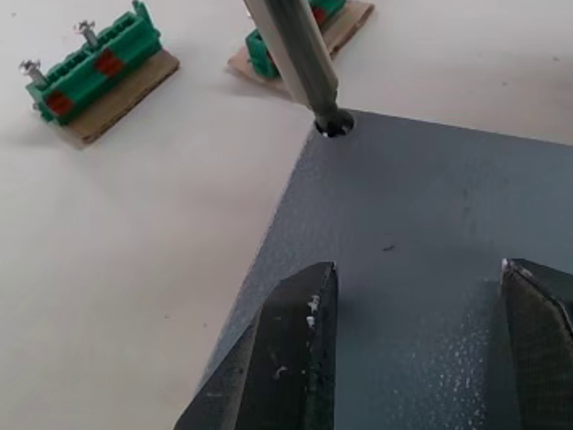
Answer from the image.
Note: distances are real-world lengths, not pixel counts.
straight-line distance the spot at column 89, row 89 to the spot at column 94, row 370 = 9 centimetres.
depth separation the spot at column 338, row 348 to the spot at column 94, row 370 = 7 centimetres.
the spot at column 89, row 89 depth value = 22 centimetres.
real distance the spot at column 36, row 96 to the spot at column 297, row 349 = 17 centimetres.
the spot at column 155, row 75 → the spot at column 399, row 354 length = 16 centimetres.
